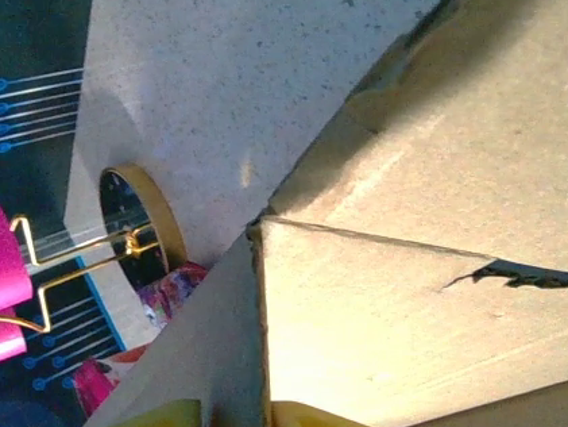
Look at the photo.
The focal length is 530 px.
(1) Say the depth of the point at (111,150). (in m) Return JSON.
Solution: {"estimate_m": 0.534}
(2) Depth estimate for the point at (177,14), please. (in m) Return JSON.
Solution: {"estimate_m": 0.350}
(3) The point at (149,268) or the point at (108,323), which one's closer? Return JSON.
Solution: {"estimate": "point at (149,268)"}
